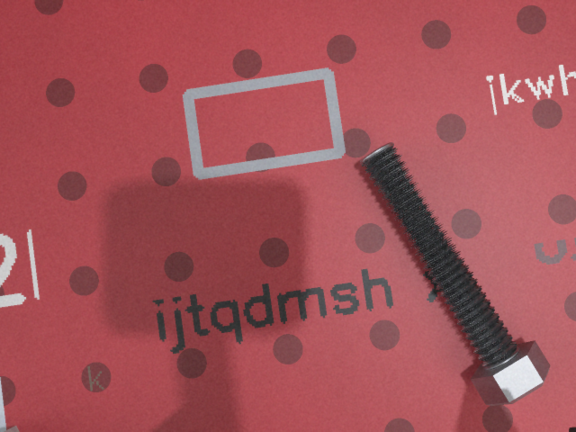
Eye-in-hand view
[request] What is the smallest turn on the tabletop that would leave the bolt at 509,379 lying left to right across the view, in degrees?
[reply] 59
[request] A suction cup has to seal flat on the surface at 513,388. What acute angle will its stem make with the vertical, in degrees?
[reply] 0
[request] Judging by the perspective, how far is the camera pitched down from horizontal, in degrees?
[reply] 83
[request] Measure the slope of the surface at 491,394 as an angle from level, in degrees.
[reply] 60
